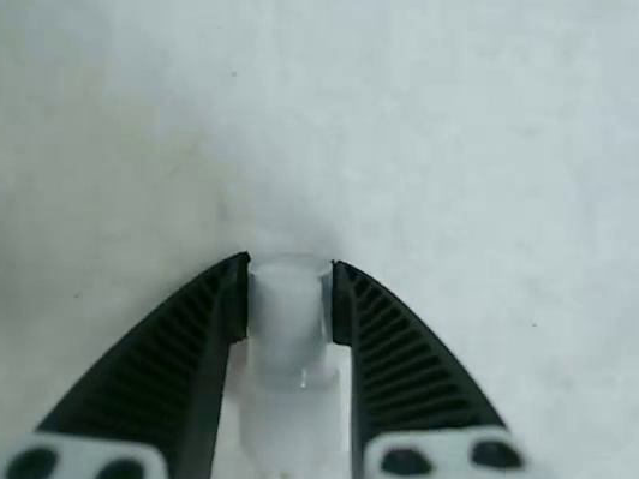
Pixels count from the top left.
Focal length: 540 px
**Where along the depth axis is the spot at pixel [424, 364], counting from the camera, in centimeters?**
10.2

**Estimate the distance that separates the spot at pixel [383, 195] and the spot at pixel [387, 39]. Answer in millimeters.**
41

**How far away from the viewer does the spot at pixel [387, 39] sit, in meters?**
0.140

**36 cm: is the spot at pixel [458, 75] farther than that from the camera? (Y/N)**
N

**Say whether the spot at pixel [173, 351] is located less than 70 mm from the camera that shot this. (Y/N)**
N

